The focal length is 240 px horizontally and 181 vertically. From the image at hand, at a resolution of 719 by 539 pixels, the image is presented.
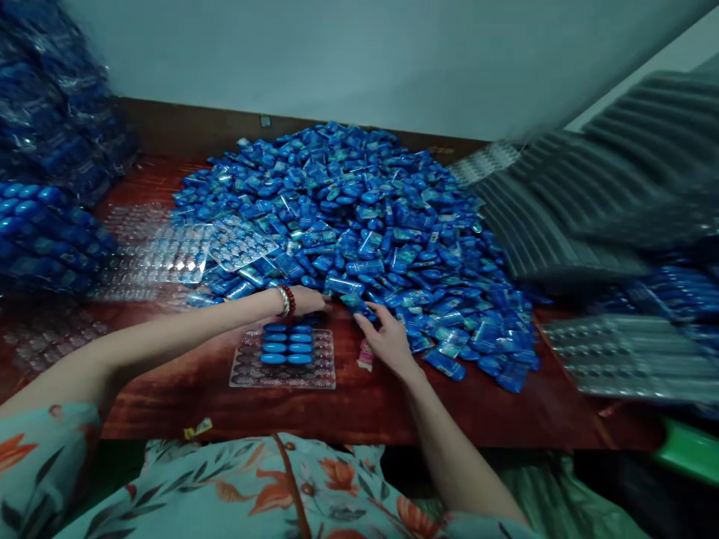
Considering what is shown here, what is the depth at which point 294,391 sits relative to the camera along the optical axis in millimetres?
368

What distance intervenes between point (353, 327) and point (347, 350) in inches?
2.19

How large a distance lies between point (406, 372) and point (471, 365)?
21.0cm

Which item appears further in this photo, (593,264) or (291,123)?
(291,123)

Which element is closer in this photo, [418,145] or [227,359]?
[227,359]

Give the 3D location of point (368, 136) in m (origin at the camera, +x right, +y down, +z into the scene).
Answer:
(0.016, -0.470, 0.653)

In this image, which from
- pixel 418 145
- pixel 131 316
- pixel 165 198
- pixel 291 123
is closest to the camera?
pixel 131 316

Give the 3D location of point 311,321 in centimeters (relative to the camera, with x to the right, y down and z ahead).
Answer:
(-9.4, 13.2, 44.3)

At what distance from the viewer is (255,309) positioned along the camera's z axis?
0.941 ft

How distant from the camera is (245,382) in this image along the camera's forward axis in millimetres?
342

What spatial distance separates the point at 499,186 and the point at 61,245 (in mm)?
950

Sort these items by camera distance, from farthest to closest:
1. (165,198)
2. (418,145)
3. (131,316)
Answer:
(418,145), (165,198), (131,316)

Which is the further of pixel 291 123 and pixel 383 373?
pixel 291 123

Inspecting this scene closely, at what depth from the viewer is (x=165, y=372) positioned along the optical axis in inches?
12.38

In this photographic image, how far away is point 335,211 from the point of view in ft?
1.723

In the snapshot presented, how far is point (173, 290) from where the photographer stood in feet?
1.232

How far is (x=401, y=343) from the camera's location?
0.368 m

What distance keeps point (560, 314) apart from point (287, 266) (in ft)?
2.062

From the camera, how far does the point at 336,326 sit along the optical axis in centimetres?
45.4

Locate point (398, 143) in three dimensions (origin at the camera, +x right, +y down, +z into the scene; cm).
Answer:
(10.0, -47.7, 72.3)

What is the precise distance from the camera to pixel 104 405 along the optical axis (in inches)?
5.80

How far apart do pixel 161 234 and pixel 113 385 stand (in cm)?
36.4

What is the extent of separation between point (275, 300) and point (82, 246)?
361 mm
